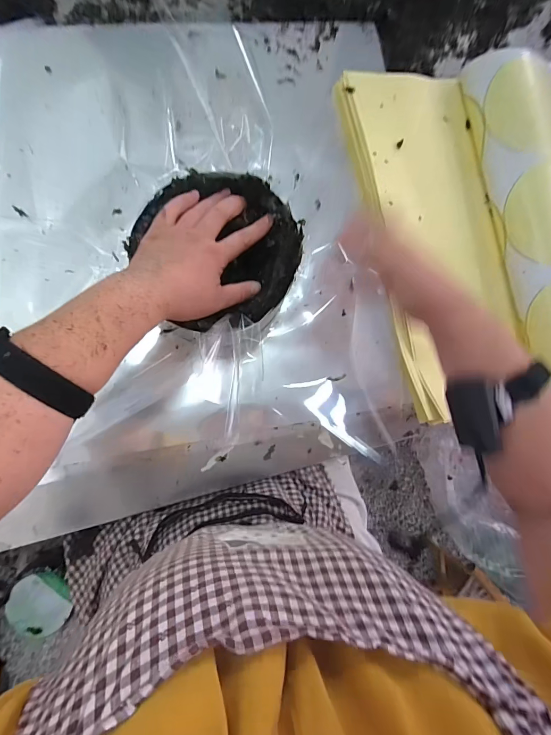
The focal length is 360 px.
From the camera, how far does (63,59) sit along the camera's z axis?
1.542 feet

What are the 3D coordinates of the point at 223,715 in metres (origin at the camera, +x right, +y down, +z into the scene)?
(-0.021, 0.143, 0.150)

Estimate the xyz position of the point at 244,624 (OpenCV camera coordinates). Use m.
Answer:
(-0.015, 0.124, 0.176)

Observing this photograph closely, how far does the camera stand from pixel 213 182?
0.400m

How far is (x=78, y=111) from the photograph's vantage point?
1.517 feet

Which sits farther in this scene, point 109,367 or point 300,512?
point 300,512

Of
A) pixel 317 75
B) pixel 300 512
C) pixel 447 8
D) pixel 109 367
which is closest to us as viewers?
pixel 109 367

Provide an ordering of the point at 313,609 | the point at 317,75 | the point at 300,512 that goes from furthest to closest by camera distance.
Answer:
the point at 317,75
the point at 300,512
the point at 313,609

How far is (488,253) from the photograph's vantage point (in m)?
0.528

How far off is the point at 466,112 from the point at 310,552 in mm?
648

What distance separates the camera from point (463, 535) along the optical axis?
1073 millimetres

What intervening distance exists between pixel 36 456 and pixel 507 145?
2.225 ft

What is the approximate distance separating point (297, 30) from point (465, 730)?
0.740 metres

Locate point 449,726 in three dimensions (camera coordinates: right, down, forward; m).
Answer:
(0.076, 0.157, 0.158)

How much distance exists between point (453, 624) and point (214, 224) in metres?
0.388

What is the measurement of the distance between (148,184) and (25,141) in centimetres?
20.1

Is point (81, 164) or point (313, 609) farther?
point (81, 164)

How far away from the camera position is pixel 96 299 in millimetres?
282

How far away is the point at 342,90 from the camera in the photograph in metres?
0.501

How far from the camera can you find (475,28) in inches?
22.89

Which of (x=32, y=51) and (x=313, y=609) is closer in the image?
(x=313, y=609)

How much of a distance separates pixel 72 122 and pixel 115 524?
51.3 centimetres

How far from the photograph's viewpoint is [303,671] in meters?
0.175
